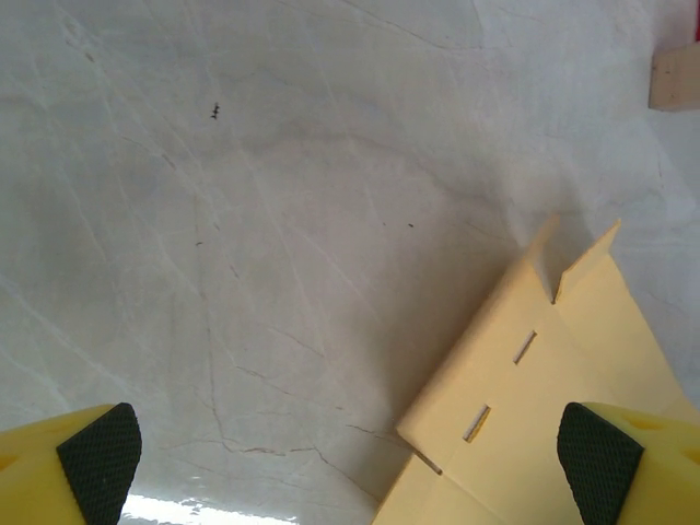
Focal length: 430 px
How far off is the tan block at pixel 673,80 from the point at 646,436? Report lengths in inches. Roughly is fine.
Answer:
10 in
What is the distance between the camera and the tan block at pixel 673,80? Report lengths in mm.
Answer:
232 mm
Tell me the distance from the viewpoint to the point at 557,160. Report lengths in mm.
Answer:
212 mm
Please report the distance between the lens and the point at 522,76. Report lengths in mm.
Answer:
193 mm
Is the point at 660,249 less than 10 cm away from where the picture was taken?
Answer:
no
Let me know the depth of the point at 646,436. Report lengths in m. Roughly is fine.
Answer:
0.07 m
